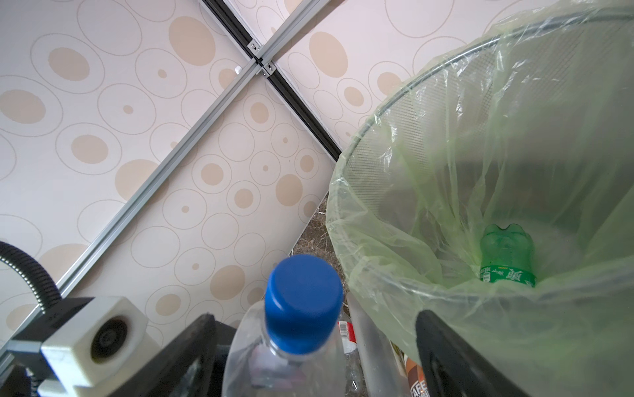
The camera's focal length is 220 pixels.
[request] Of point [372, 354] and point [276, 337], which one is farther from the camera?
[reply] Point [372, 354].
[request] I need to know which is nearer the camera, point [351, 244] or point [195, 125].
[reply] Point [351, 244].
[request] For point [60, 281] and point [366, 349], how much farther from the camera is the first?
[reply] About 10.1 cm.
[request] Can you tell how far point [320, 342] is from the camera?
[reply] About 8.0 cm.
[request] Could you work out the distance between point [60, 281] and point [351, 244]?
[reply] About 64.0 cm.
